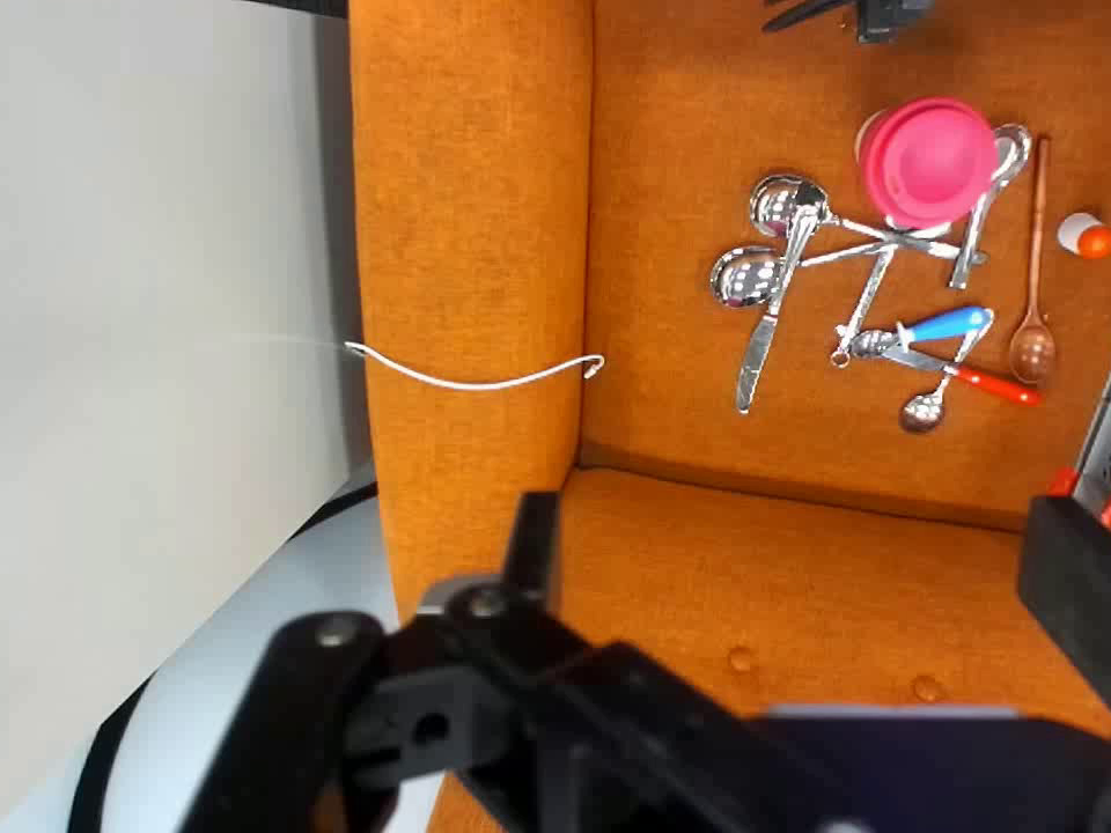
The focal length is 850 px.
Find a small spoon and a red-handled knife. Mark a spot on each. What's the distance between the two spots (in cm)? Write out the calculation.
Small spoon: at (1032, 345), depth ≈ 85.9 cm
Red-handled knife: at (1006, 389), depth ≈ 88.0 cm
Gap across the image ≈ 4.7 cm
Depth gap = 88.0 − 85.9 = 2.1 cm
Distance = √(gap across the image² + depth gap²) = √(4.7² + 2.1²) = 5.1 cm
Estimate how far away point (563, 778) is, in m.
0.097
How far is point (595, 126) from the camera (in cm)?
84.4
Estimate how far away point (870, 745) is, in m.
0.092
